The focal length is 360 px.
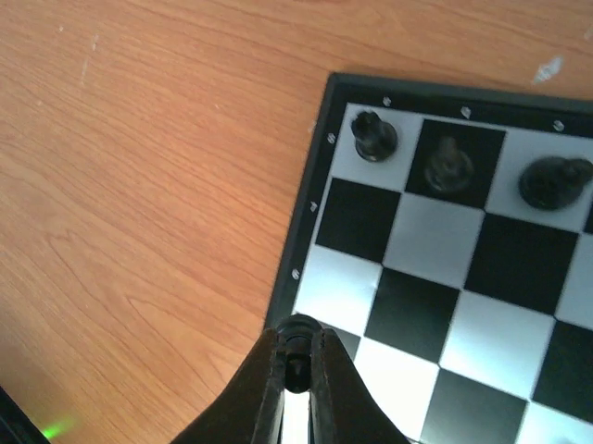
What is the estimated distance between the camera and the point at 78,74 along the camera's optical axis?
0.25 m

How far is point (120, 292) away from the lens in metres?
0.23

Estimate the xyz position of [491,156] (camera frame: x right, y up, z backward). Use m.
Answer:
(0.075, 0.024, -0.138)

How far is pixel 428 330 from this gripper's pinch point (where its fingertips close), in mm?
71

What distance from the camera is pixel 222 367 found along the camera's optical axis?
196 millimetres

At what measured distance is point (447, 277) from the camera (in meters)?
0.14

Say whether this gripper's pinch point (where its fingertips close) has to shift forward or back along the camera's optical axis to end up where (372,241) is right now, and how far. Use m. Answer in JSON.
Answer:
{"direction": "forward", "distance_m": 0.058}

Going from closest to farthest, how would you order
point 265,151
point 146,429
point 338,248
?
point 338,248
point 265,151
point 146,429

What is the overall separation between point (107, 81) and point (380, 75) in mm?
180

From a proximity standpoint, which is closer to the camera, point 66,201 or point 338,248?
point 338,248

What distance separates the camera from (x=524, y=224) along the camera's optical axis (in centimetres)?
13.3

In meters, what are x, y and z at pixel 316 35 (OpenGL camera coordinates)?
(0.010, 0.095, -0.185)

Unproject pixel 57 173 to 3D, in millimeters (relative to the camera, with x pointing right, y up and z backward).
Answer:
(-167, 33, -252)

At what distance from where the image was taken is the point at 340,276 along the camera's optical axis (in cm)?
15.8

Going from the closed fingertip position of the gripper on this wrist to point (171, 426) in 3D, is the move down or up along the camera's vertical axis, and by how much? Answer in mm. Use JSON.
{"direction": "down", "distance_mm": 87}

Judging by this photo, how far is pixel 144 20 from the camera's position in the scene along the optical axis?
0.751ft

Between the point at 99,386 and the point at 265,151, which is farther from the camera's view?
the point at 99,386

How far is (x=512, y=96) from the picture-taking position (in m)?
0.14

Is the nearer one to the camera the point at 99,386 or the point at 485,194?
the point at 485,194

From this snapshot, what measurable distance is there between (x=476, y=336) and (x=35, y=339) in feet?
0.92

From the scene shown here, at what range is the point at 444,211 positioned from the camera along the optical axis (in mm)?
143

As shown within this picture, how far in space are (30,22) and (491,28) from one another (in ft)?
1.03

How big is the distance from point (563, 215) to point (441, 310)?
0.181 ft

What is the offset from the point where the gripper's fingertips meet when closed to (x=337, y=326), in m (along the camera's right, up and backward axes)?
(0.017, -0.013, -0.062)

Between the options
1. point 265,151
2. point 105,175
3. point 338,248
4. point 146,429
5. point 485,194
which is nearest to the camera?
point 485,194

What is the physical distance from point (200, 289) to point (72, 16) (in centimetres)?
21.7
